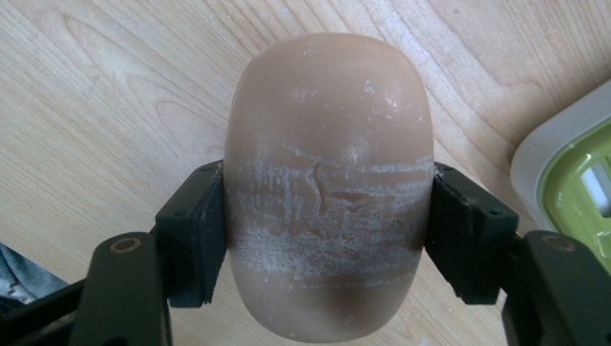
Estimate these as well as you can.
Locate a tan oval soap bar with one point.
Answer:
(327, 179)
Estimate how far from the lens the spot at pixel (518, 287) is. (Unit: cm)
Answer:
~6.8cm
